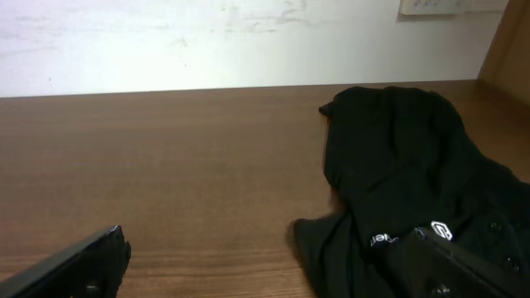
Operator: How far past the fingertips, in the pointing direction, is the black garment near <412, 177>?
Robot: Approx. 9.0 in.
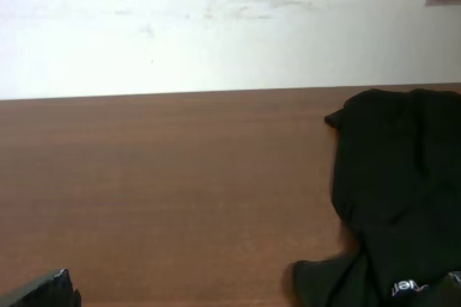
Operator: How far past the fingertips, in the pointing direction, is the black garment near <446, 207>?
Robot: Approx. 9.0 in.
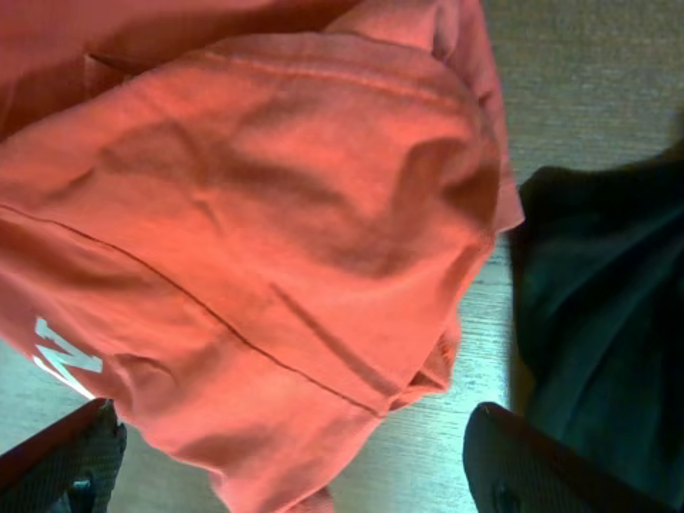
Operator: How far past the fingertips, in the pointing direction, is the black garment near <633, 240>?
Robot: Approx. 3.8 in.
